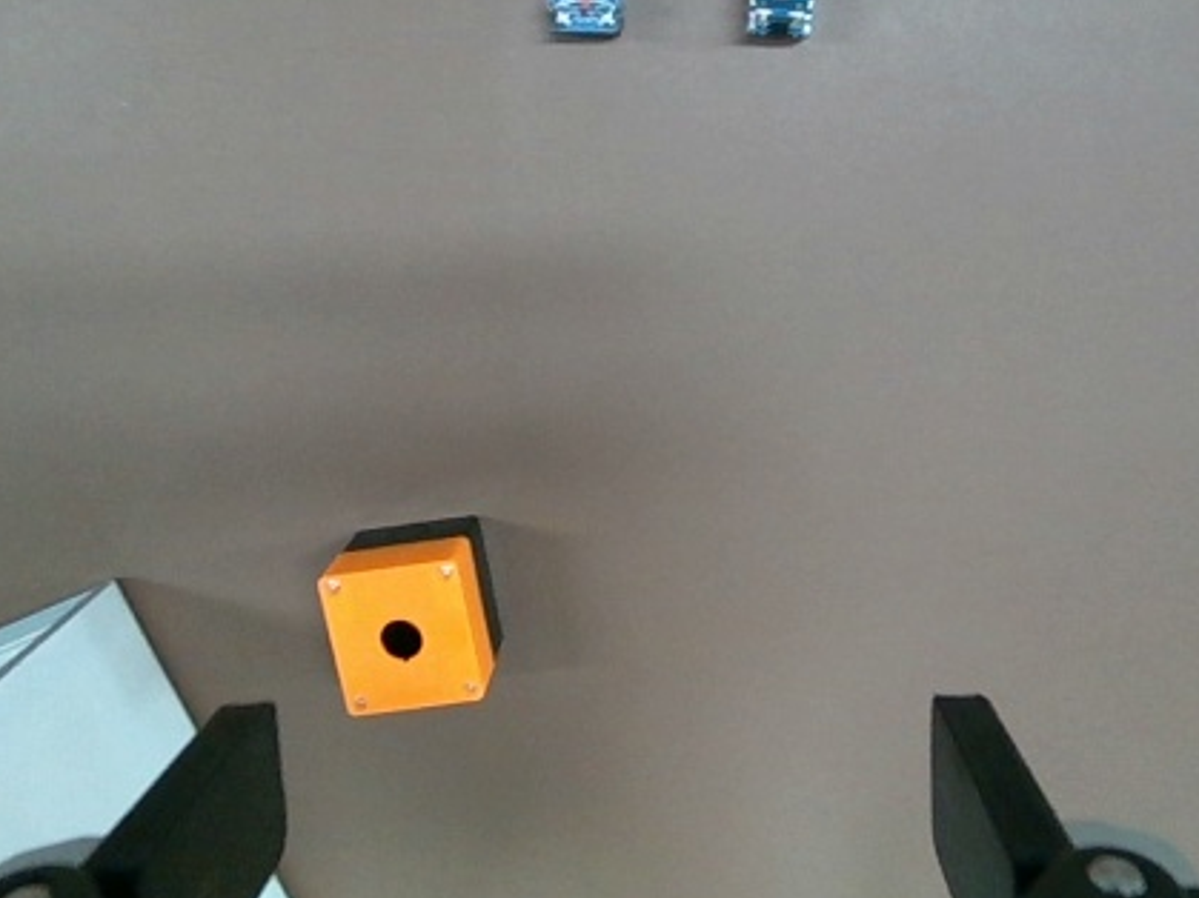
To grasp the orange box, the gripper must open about 0.084 m.
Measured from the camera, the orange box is 0.557 m away.
